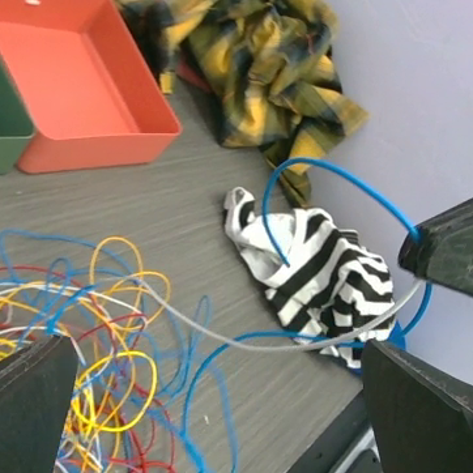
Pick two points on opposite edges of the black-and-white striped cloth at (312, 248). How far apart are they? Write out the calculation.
Real span ≈ 11.8 cm
Opposite edges: (259, 280), (343, 230)
Span in pixels = √((343 − 259)² + (280 − 230)²) = 98 px
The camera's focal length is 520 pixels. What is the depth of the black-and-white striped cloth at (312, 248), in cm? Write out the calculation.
Distance from the camera = focal length × real span ÷ span in pixels = 520 × 11.8 ÷ 98 = 62.6 cm
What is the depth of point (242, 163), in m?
0.740
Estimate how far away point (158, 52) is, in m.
0.636
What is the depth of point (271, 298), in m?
0.623
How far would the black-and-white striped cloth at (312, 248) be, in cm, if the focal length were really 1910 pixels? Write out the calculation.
Distance from the camera = focal length × real span ÷ span in pixels = 1910 × 11.8 ÷ 98 = 230.0 cm
